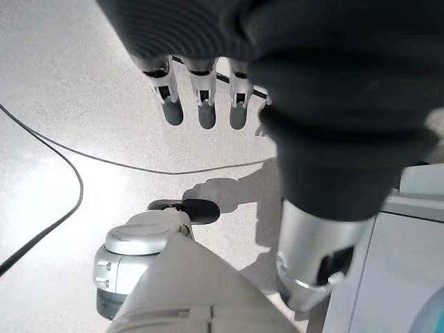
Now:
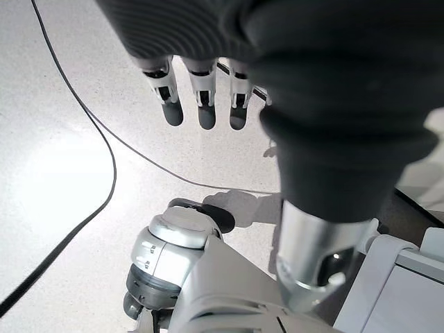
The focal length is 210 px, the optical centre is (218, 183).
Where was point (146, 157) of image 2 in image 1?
[110, 167]
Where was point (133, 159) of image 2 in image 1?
[98, 172]
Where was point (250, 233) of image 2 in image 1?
[237, 216]
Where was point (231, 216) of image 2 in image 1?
[214, 204]
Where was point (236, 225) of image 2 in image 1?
[222, 212]
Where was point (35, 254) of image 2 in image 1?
[25, 294]
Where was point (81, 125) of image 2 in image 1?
[32, 151]
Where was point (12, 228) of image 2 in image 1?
out of view
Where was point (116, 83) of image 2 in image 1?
[56, 97]
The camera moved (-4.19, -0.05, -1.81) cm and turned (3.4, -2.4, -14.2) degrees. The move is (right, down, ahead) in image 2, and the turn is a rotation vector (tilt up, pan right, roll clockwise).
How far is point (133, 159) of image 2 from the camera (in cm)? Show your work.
In image 1: (98, 172)
Lens distortion: small
Without the rotation = (98, 172) rotated by (-3.4, 2.4, 14.2) degrees = (115, 157)
Disparity in x = 115 − 133 = -18 px
Pixels from centre = 115 − 218 = -103 px
Depth = (focal length × move right − pixels from centre × move ahead) / disparity = (210 × (-4.19) − (-103) × (-1.81)) / (-18) = (-879.9 − 186.43) / (-18) = -1066.33 / (-18) = 59.2 cm
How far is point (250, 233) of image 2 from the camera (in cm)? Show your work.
In image 1: (237, 216)
Lens distortion: small
Without the rotation = (237, 216) rotated by (-3.4, 2.4, 14.2) degrees = (236, 234)
Disparity in x = 236 − 250 = -14 px
Pixels from centre = 236 − 218 = 18 px
Depth = (focal length × move right − pixels from centre × move ahead) / disparity = (210 × (-4.19) − 18 × (-1.81)) / (-14) = (-879.9 − (-32.58)) / (-14) = -847.32 / (-14) = 60.5 cm
